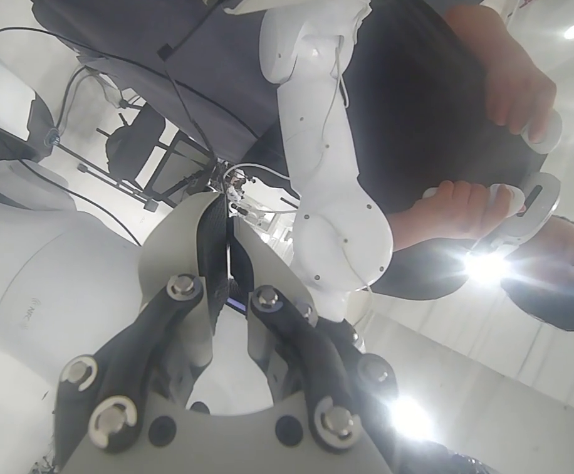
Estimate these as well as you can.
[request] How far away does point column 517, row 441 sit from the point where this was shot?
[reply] 4.25 meters.
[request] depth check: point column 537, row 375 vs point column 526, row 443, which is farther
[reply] Point column 537, row 375.
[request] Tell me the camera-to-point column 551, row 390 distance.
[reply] 4.79 meters.
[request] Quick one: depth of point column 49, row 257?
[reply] 0.31 meters.
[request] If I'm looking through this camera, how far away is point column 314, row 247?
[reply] 0.36 meters.
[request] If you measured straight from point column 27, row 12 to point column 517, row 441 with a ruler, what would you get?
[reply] 6.21 meters.
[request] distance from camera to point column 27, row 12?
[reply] 0.77 meters.
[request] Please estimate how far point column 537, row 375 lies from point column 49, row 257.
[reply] 6.57 meters.
